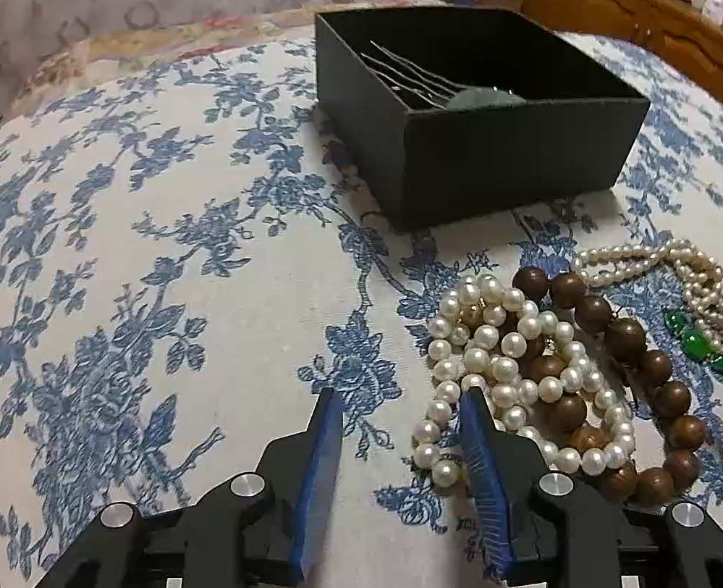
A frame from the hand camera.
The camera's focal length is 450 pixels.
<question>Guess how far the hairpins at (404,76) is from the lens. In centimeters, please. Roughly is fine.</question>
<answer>23 cm.</answer>
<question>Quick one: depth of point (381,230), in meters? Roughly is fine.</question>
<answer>0.18 m or so.</answer>
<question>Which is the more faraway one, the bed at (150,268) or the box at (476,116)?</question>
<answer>The bed is the more distant one.</answer>
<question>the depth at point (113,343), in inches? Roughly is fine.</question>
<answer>Depth: 6 in.</answer>
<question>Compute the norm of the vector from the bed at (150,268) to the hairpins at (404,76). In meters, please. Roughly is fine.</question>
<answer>Somewhere around 0.17 m.</answer>
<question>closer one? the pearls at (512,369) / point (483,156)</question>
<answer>The pearls at (512,369), by the look of it.</answer>
